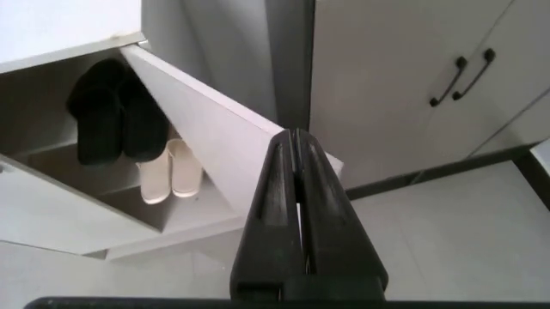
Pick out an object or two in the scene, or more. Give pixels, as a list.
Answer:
- door (223, 129)

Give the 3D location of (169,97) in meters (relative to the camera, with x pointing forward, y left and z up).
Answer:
(0.330, 0.121, 0.066)

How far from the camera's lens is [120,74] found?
1.734 feet

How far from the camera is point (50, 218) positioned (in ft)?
2.12

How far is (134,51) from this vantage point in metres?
0.30

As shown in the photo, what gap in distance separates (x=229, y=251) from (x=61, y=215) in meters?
0.60

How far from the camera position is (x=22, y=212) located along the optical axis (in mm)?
590

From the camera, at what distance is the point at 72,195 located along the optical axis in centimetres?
57.0

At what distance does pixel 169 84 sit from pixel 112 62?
0.35 meters

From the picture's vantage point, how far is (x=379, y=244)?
1035mm

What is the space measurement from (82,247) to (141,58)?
0.84 metres

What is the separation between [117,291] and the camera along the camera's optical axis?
3.364 ft

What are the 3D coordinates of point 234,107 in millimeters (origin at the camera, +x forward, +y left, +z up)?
(245, 34, 40)

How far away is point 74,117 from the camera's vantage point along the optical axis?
50.7 cm
